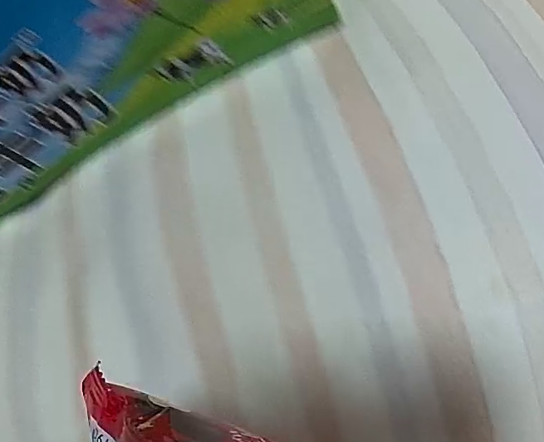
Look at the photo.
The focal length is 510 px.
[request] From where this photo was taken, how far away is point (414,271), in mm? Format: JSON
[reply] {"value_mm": 170}
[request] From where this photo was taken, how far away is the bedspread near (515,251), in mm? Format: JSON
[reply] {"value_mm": 160}
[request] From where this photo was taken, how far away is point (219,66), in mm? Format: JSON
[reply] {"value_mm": 220}
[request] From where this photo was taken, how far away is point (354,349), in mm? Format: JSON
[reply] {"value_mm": 168}
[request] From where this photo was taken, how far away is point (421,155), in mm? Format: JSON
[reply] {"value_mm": 185}
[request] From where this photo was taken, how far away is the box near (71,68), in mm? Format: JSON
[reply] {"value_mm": 193}
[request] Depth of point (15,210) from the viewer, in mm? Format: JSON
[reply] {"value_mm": 257}
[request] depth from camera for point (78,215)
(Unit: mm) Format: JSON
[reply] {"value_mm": 235}
